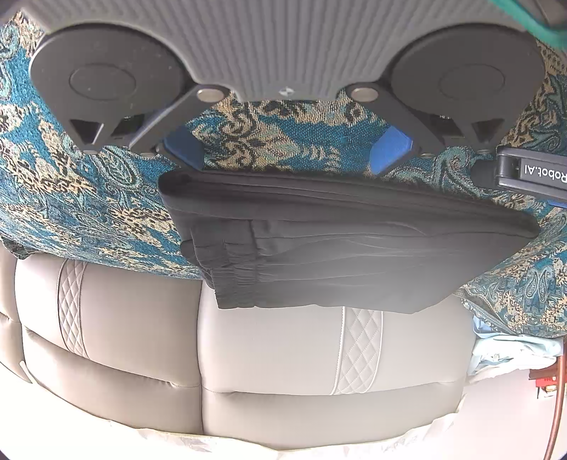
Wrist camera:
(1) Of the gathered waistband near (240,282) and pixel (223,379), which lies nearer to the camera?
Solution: The gathered waistband near (240,282)
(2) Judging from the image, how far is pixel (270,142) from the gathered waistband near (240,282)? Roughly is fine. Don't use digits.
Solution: One hundred fifty-five millimetres
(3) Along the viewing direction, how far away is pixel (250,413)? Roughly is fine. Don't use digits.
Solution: Four hundred ninety-one millimetres
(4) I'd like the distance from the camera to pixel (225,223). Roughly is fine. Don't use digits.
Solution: One hundred seventy-five millimetres
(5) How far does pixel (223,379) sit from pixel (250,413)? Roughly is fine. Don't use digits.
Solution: One hundred eight millimetres
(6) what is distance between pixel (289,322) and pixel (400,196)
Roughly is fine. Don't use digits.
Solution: Three hundred ninety millimetres
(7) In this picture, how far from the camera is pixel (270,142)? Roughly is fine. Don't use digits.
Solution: One hundred forty-two millimetres
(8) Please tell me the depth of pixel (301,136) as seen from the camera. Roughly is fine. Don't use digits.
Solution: One hundred thirty-eight millimetres
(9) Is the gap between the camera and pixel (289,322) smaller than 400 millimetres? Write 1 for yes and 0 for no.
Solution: 0
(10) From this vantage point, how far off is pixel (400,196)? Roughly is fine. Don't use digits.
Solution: One hundred sixty-two millimetres
